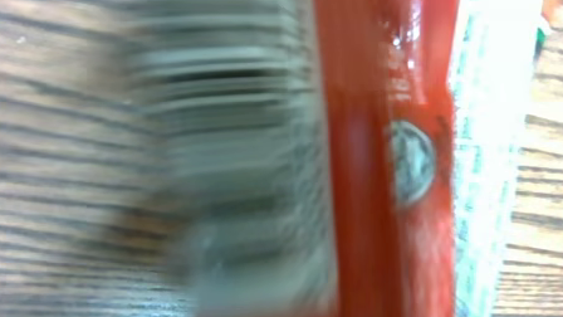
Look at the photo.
camera depth of the spot at pixel column 135, row 233: 10.9 cm
camera depth of the spot at pixel column 34, row 204: 10.5 cm
camera depth of the spot at pixel column 442, row 83: 8.9 cm
